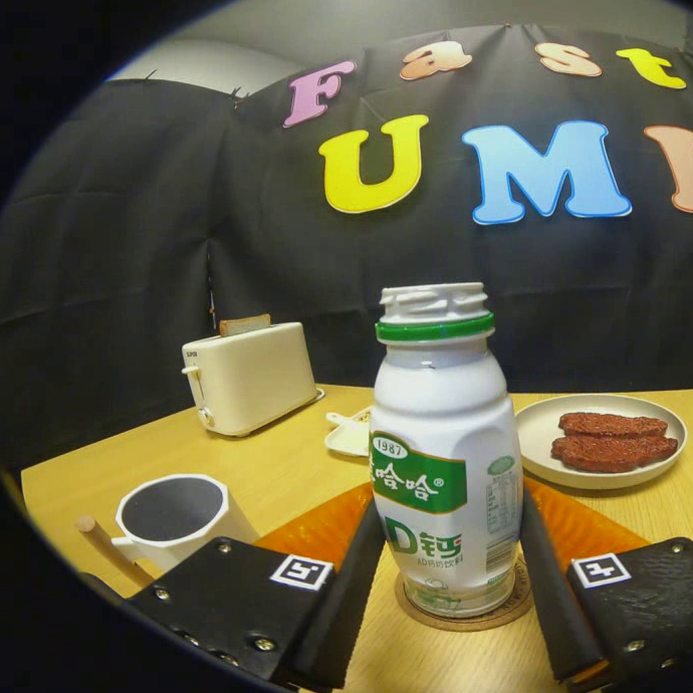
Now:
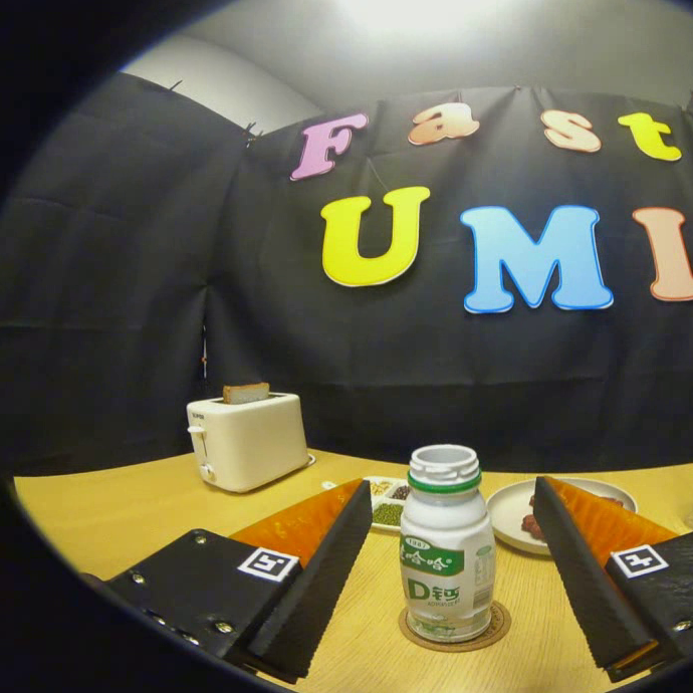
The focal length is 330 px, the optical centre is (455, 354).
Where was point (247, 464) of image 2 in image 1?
[246, 402]
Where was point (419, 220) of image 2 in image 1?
[420, 144]
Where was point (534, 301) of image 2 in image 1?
[547, 210]
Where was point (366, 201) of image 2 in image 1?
[363, 134]
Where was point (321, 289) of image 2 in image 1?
[325, 221]
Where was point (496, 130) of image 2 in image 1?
[490, 61]
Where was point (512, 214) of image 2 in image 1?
[516, 131]
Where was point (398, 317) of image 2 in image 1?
[404, 239]
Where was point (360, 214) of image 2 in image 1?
[358, 146]
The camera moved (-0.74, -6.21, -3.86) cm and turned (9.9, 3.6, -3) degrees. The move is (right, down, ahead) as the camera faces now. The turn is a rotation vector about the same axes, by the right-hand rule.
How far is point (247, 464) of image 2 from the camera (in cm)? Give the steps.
Match in image 1: (246, 402)
Lens distortion: too large to triangulate
Depth by eye ≈ 39.2 cm
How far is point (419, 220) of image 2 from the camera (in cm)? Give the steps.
Match in image 1: (420, 144)
Lens distortion: too large to triangulate
Depth by eye ≈ 58.1 cm
